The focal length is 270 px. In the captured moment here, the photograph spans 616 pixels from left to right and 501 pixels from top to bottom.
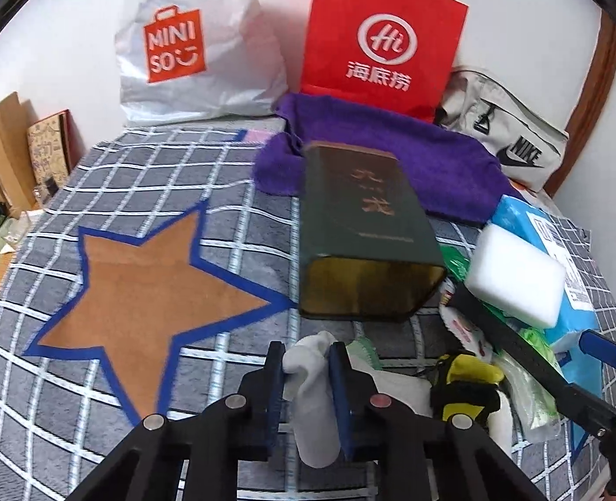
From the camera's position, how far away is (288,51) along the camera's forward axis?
13.64 inches

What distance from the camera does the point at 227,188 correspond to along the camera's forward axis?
23.8 cm

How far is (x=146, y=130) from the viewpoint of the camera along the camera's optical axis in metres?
0.302

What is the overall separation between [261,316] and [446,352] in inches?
5.18

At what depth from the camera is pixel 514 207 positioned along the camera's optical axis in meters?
0.215

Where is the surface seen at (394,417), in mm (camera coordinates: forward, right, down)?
(65, 26, 48)

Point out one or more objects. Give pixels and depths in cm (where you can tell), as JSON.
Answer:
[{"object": "purple towel", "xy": [398, 153]}, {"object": "white Miniso bag", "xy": [188, 52]}, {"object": "white cloth", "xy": [313, 394], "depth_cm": 10.3}, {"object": "dark green tin box", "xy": [363, 223], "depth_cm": 14.0}, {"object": "orange star", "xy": [144, 280], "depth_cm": 16.3}, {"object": "grey Nike bag", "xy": [508, 140], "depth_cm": 36.5}]

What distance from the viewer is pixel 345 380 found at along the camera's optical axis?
0.284ft

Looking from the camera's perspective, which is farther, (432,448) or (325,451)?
(325,451)

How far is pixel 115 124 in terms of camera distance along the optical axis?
1.497 feet

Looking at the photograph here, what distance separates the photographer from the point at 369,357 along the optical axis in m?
0.139

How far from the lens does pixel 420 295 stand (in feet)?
0.504

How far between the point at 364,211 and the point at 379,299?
52 millimetres

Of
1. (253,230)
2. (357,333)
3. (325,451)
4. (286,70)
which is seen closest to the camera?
(325,451)

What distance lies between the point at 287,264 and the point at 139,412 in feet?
0.456

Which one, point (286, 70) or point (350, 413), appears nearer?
point (350, 413)

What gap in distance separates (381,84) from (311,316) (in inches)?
14.60

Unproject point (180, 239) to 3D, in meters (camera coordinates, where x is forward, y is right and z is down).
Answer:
(0.191, -0.097, -0.011)
